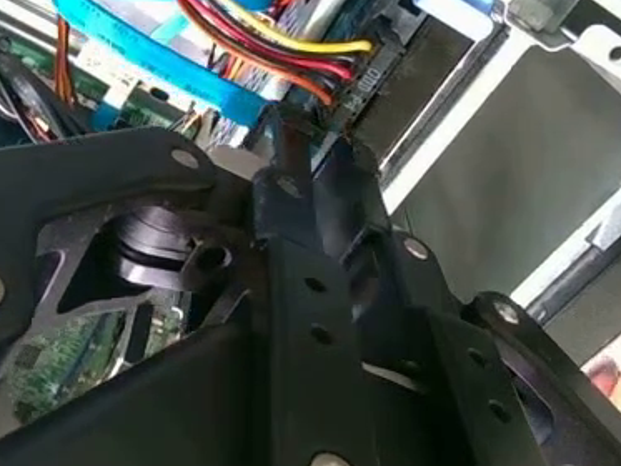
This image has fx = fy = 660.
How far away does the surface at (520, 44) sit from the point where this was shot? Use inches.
About 5.7 in.

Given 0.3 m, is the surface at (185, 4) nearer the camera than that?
yes

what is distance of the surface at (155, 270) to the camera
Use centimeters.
Roughly 10.7 cm from the viewpoint.

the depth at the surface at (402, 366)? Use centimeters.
That's 10.2 cm.

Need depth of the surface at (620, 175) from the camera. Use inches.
The depth is 7.0 in.

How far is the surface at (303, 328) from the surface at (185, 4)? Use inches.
It comes to 3.8 in.

